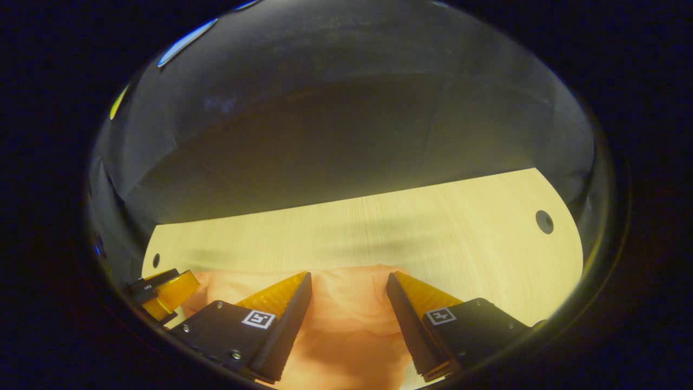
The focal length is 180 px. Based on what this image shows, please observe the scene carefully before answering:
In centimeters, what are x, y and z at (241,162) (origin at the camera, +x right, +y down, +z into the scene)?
(-13.1, -5.2, 18.1)

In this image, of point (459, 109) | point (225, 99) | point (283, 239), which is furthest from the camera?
point (283, 239)

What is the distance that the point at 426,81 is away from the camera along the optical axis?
11.6cm

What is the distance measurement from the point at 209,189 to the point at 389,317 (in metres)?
0.316

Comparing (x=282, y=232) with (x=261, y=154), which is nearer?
(x=261, y=154)

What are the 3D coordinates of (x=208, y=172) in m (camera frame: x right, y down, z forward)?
(-0.195, -0.043, 0.183)

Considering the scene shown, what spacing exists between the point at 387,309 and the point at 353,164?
195 mm

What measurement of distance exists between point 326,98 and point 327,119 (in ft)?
0.080

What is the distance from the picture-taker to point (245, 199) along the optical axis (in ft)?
0.779

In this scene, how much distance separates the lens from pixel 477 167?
223mm

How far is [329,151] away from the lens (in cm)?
18.5

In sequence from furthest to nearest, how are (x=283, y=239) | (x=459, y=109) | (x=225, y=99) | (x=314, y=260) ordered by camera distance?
(x=283, y=239), (x=314, y=260), (x=459, y=109), (x=225, y=99)

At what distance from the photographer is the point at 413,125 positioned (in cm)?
16.0

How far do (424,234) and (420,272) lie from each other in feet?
0.211

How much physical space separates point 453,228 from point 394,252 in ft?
0.332

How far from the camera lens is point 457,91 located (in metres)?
0.119

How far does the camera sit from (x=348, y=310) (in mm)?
154

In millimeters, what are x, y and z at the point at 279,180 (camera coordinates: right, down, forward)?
(-89, -28, 214)

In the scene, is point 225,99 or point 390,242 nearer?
point 225,99

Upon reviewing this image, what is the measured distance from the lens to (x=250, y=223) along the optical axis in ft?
0.955

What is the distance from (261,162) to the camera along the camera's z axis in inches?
7.31

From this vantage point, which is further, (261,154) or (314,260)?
(314,260)

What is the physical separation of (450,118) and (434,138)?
0.116 ft
